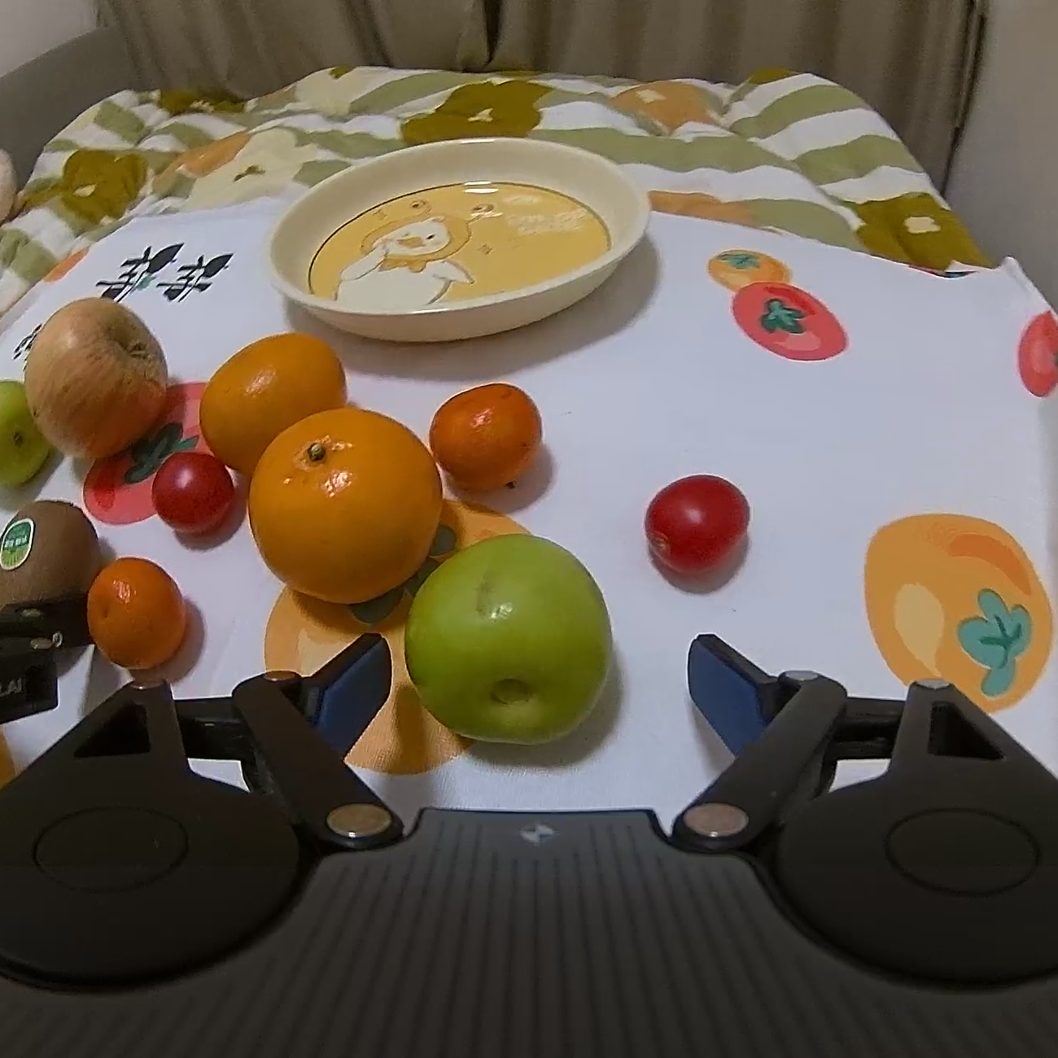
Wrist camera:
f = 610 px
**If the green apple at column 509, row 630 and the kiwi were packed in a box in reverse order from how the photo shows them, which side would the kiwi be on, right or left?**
right

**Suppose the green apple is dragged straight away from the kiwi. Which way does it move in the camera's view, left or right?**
right

